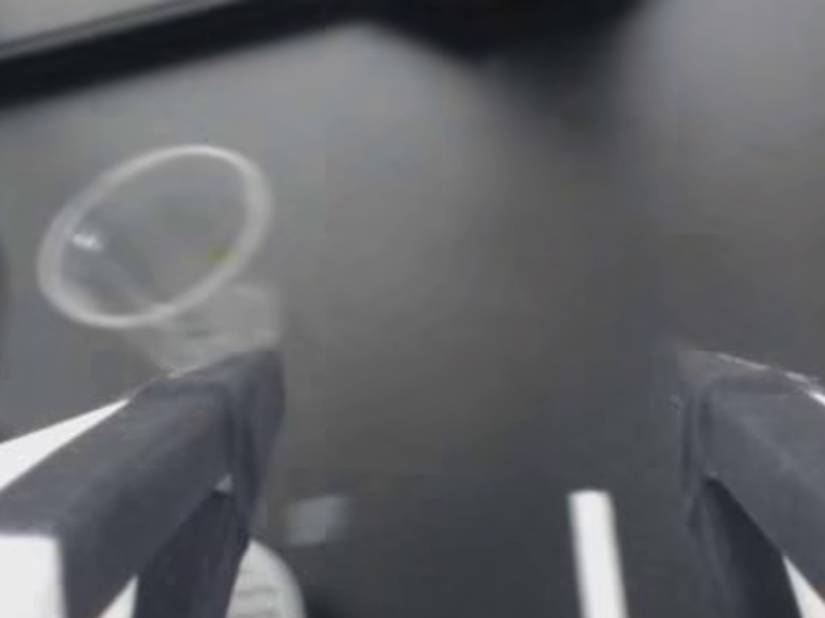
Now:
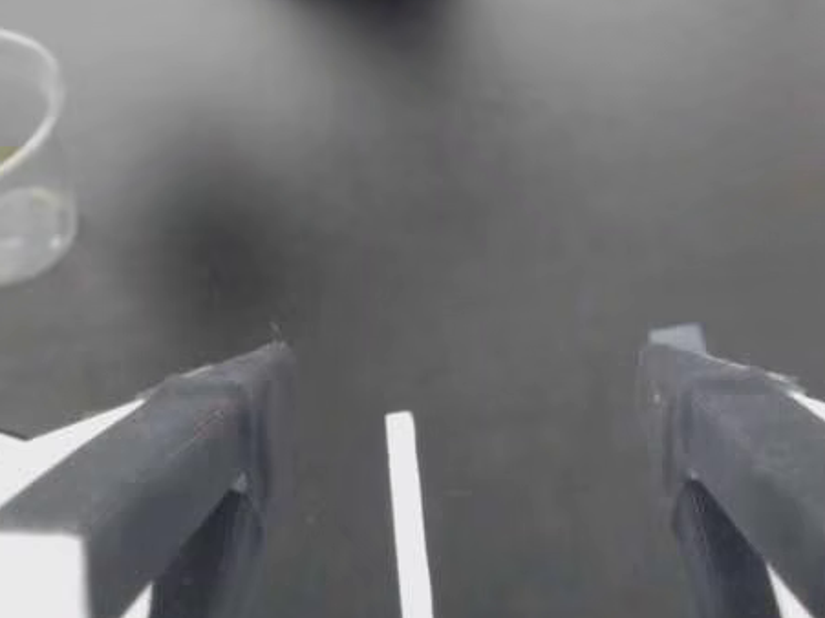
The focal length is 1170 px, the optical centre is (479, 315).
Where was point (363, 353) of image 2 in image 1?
[562, 434]
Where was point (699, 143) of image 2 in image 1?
out of view
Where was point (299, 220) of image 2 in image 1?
[491, 302]
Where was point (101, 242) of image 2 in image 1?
[308, 335]
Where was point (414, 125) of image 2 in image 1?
[596, 197]
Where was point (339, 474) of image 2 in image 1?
[547, 558]
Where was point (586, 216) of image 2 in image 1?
[776, 280]
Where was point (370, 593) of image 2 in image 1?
out of view
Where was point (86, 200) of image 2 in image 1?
[292, 294]
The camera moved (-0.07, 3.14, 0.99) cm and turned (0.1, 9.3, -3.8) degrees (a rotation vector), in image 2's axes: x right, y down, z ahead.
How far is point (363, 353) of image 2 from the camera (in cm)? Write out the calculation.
In image 1: (562, 434)
Lens distortion: small
Corrected for the turn = (562, 434) rotated by (-0.1, -9.3, 3.8) degrees = (364, 435)
Parallax in y = 435 − 353 = 82 px
Pixels from centre = 435 − 315 = 120 px
Depth = (focal length × move down − pixels from centre × move ahead) / parallax = (1170 × 3.14 − 120 × 0.99) / 82 = (3673.8 − 118.8) / 82 = 3555 / 82 = 43.4 cm
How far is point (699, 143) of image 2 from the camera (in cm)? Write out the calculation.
In image 1: out of view, so can't triangulate
Depth by eye ≈ 47.6 cm
